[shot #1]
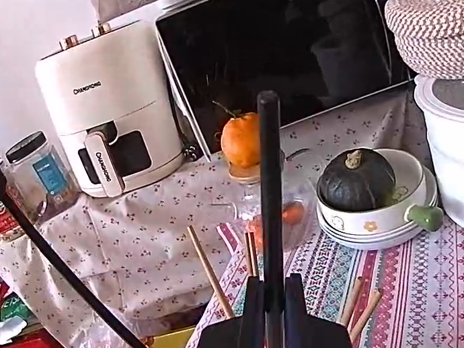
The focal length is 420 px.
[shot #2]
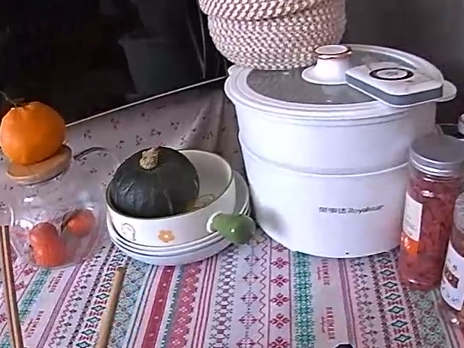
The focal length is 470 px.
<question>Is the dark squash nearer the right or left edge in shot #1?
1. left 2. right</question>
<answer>2. right</answer>
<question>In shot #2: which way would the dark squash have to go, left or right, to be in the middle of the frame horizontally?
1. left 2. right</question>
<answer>2. right</answer>
